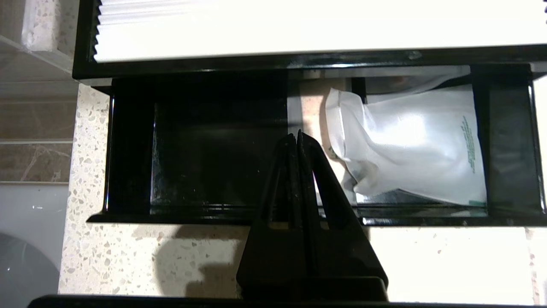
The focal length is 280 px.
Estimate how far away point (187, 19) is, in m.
0.136
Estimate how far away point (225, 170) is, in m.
0.184
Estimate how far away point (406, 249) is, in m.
0.175
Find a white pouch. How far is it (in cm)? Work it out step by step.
Pixel: (405, 139)
Edge pixels: (332, 149), (479, 145)
Apparent size = √((479 − 332)² + (149 − 145)²) = 147 px
Physical size ≈ 7.7 cm
Distance from the camera = focal length × physical size ÷ apparent size = 280 × 7.7 ÷ 147 = 14.7 cm
